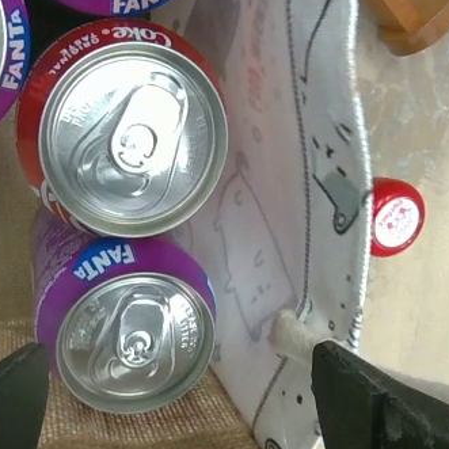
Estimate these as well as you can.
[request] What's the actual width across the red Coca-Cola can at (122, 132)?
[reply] The red Coca-Cola can at (122, 132) is roughly 6.0 centimetres across.
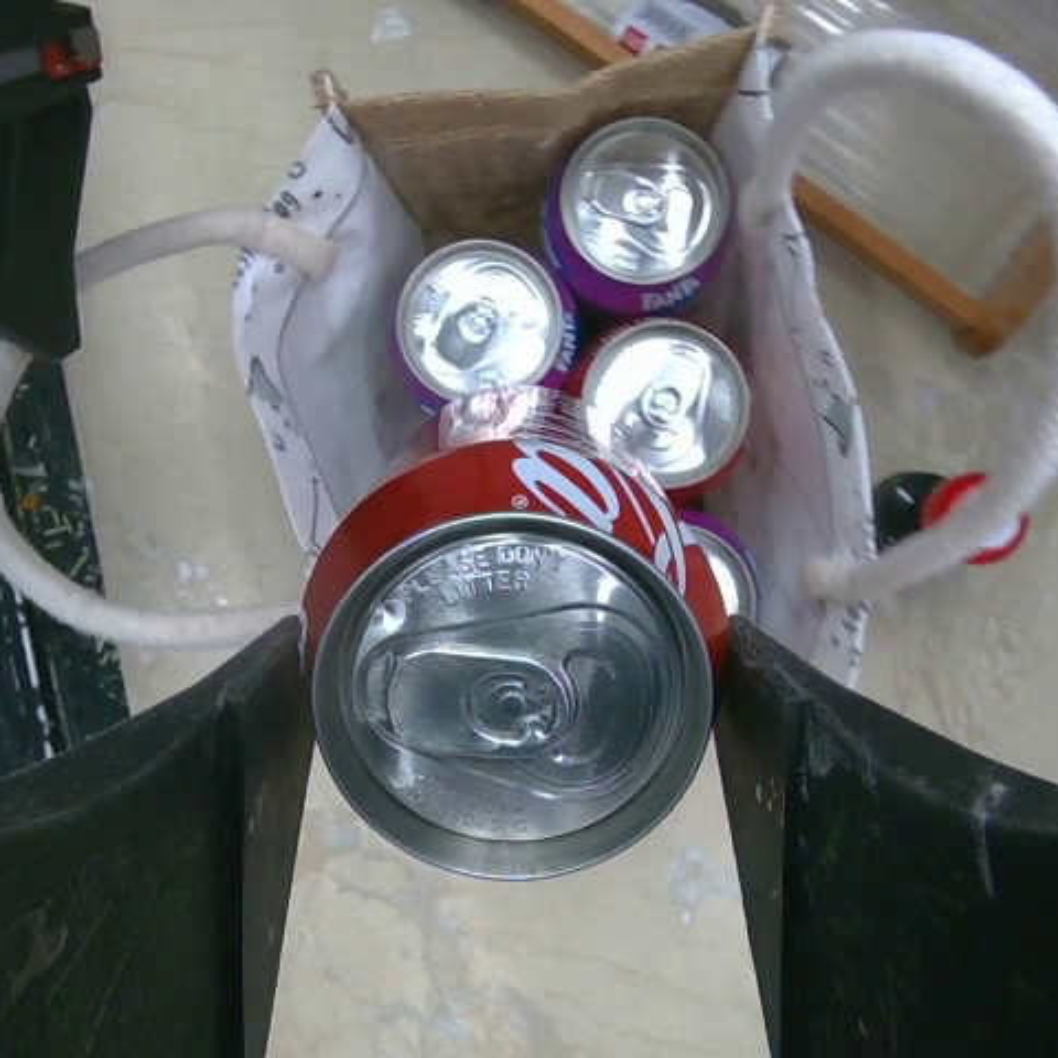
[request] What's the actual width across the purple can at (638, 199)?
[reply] The purple can at (638, 199) is roughly 6.1 centimetres across.
